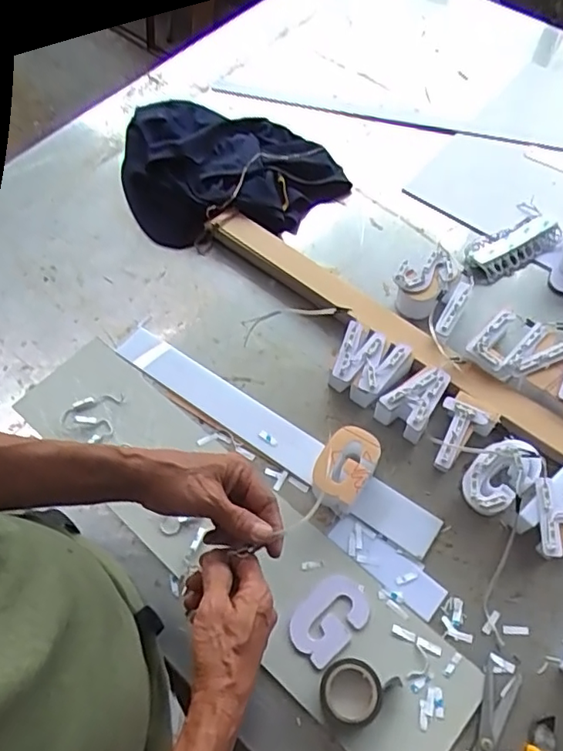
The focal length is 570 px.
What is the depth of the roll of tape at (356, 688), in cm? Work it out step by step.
Endpoints: (321, 679), (381, 706)
True span ≈ 6.3 cm
Span in pixels = √((381 − 321)² + (706 − 679)²) = 66 px
Distance = focal length × true span ÷ span in pixels = 570 × 6.3 ÷ 66 = 54.4 cm
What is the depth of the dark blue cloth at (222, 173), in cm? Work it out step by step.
Endpoints: (126, 199), (342, 169)
True span ≈ 33.5 cm
Span in pixels = √((342 − 126)² + (199 − 169)²) = 218 px
Distance = focal length × true span ÷ span in pixels = 570 × 33.5 ÷ 218 = 87.6 cm
